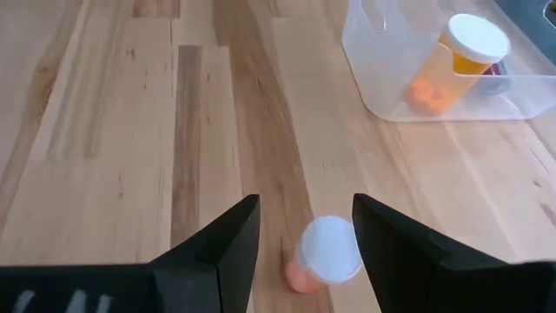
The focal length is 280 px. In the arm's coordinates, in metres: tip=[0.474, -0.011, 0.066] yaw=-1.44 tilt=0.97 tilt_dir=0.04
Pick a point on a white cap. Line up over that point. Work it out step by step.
White cap: at (328, 255)
Spot straight below the gripper: (288, 253)
Error right in the image ≈ 0.008 m
Error up in the image ≈ -0.017 m
Image right, in the arm's axes = (cos(yaw), sin(yaw)) = (cos(-1.44), sin(-1.44)) = (0.130, -0.991)
Image up, in the arm's axes = (-sin(yaw), cos(yaw)) = (0.991, 0.130)
Move = error right × image right + error up × image up = 0.008 × (0.130, -0.991) + (-0.017) × (0.991, 0.130) = (-0.016, -0.010) m
Goal = tip + move = (0.474, -0.011) + (-0.016, -0.010) = (0.458, -0.021) m
Distance to move = √((-0.016)² + (-0.010)²) = 0.019 m
Lined up before moving (within 0.02 m)? 0.019 < 0.02, so yes
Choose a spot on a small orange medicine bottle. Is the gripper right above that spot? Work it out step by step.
Small orange medicine bottle: at (473, 47)
Spot straight below the gripper: (288, 253)
Error right in the image ≈ 0.116 m
Error up in the image ≈ 0.119 m
Image right, in the arm's axes = (cos(yaw), sin(yaw)) = (cos(-1.44), sin(-1.44)) = (0.130, -0.991)
Image up, in the arm's axes = (-sin(yaw), cos(yaw)) = (0.991, 0.130)
Move = error right × image right + error up × image up = 0.116 × (0.130, -0.991) + 0.119 × (0.991, 0.130) = (0.133, -0.099) m
Goal = tip + move = (0.474, -0.011) + (0.133, -0.099) = (0.607, -0.110) m
Distance to move = √(0.133² + (-0.099)²) = 0.166 m
Lined up (within 0.02 m)? 0.166 ≥ 0.02, so no
